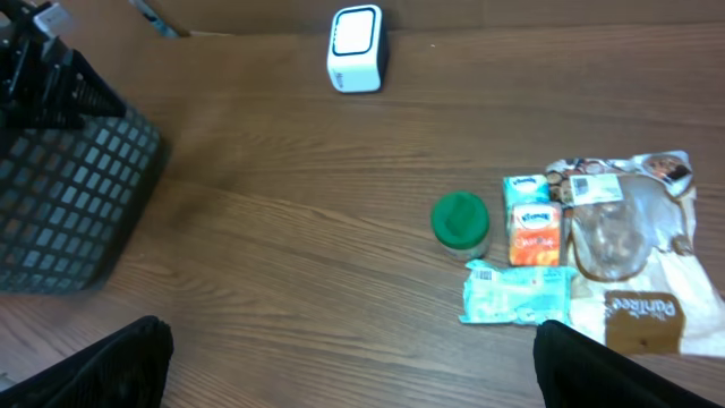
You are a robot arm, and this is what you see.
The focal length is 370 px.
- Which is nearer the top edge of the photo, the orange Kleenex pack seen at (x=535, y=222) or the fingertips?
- the orange Kleenex pack seen at (x=535, y=222)
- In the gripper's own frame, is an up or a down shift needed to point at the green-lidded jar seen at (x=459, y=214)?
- down
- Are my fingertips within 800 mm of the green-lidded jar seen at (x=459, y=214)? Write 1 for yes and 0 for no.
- 1
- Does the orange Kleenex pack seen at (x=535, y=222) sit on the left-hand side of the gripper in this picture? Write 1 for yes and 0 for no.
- 0
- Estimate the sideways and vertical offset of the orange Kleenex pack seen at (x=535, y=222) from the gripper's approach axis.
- right: 198 mm, down: 123 mm
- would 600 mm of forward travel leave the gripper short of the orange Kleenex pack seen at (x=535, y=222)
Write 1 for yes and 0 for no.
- 0
